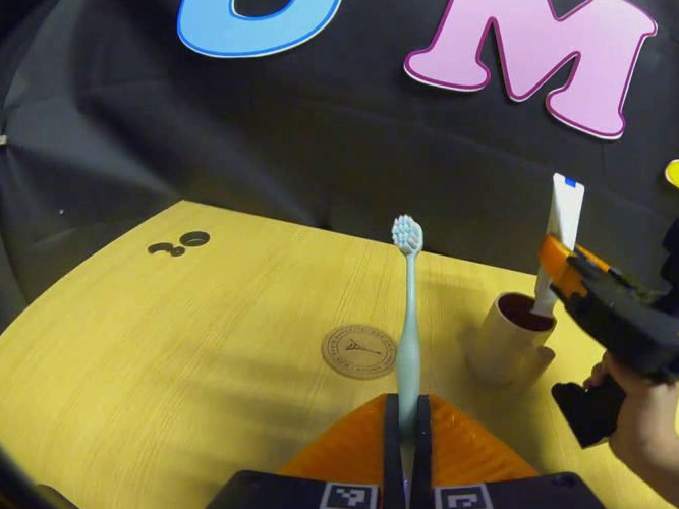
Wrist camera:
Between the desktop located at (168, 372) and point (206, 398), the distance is 5.7 centimeters.
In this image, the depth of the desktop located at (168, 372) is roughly 29.5 centimeters.
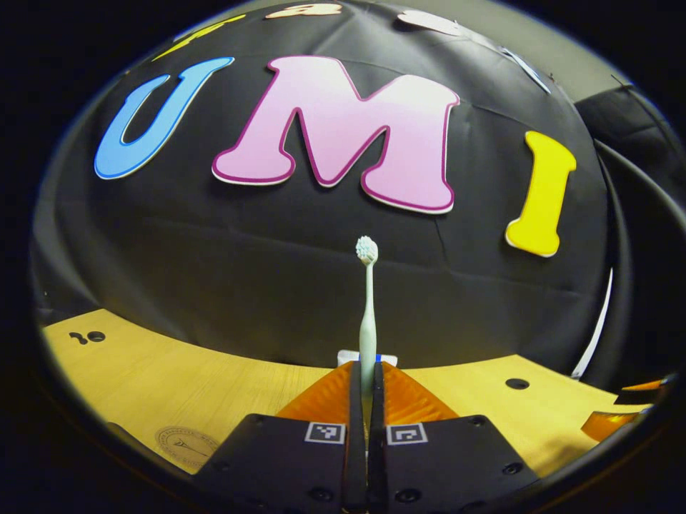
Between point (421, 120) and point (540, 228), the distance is 34.1 centimeters.
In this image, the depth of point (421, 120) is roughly 30.2 centimeters.
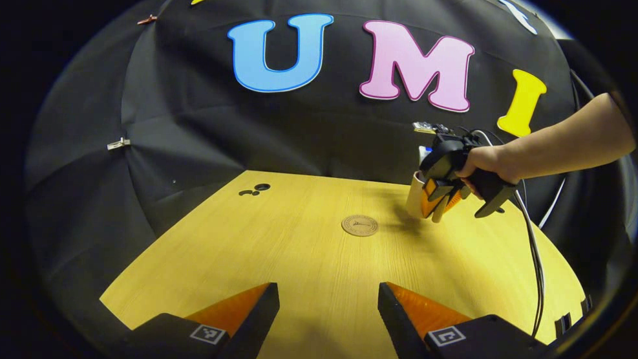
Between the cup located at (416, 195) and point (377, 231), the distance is 13.5 centimeters.
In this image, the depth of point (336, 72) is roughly 53.8 centimeters.
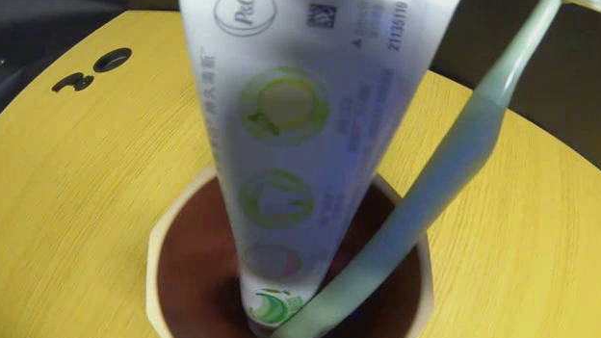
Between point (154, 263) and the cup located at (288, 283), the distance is 3.9 centimeters.
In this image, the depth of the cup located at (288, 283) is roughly 8.3 centimeters.
